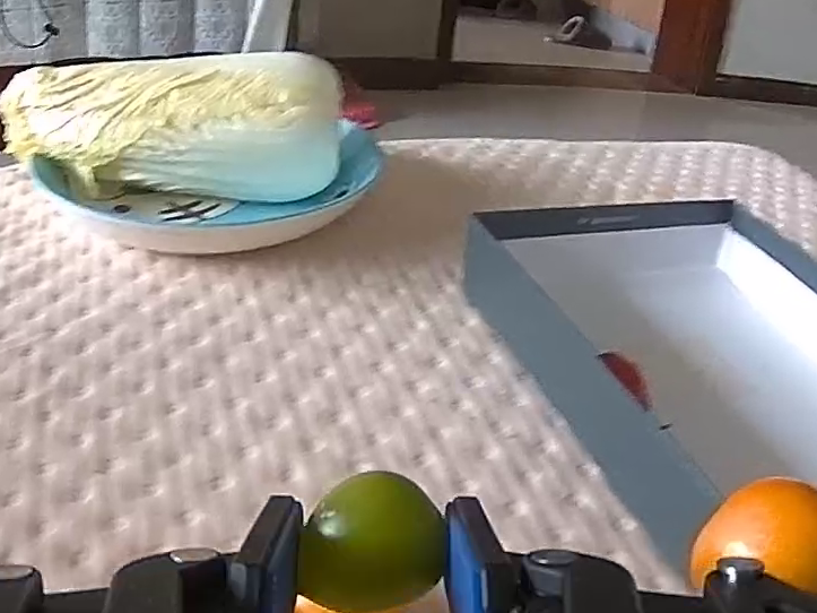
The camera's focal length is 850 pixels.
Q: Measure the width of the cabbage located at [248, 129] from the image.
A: 3 in.
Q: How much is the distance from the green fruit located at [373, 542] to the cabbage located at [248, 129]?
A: 13 in.
